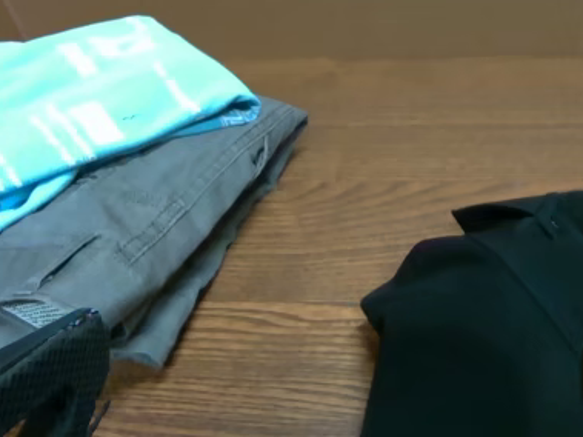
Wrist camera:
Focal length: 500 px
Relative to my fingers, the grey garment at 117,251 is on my left.
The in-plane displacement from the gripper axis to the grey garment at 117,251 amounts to 0.112 m to the left and 0.074 m down.
